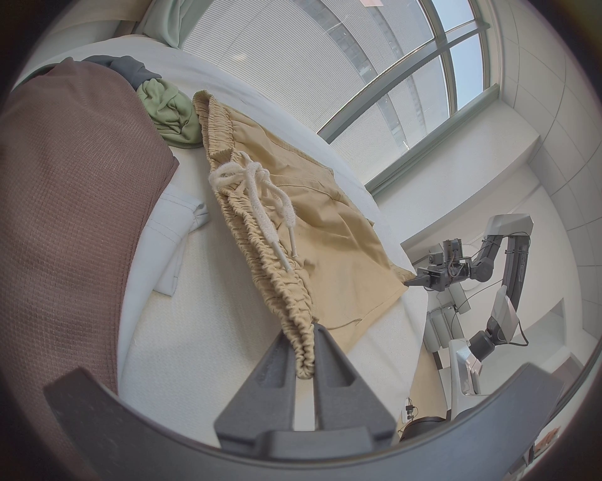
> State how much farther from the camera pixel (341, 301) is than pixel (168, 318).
4.2 in
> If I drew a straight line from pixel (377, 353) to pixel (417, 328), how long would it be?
14.0 in
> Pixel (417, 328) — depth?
16.3 in
